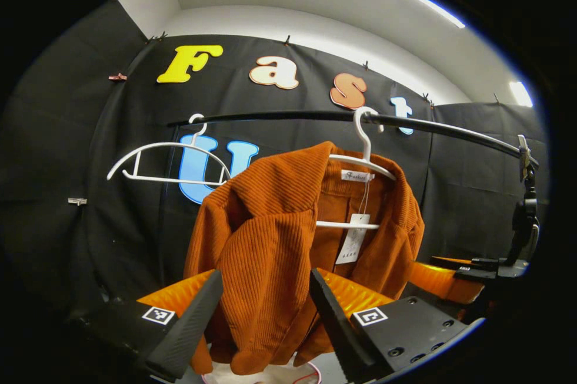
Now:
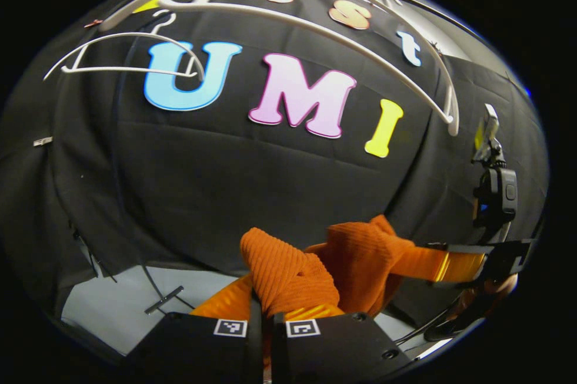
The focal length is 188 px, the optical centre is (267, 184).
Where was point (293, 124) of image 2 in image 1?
hidden
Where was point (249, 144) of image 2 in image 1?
hidden
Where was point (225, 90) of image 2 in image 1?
hidden
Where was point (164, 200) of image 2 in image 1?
hidden
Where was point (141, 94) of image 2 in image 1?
[174, 183]
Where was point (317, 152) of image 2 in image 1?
hidden
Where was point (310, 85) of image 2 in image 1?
hidden
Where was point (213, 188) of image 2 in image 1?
hidden
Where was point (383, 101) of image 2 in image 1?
hidden
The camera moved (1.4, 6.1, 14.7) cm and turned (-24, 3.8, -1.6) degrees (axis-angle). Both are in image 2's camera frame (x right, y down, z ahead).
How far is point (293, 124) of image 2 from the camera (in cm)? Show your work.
In image 1: hidden, so can't triangulate
Depth by eye ≈ 63.0 cm
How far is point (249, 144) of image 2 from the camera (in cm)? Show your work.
In image 1: hidden, so can't triangulate
Depth by eye ≈ 63.5 cm
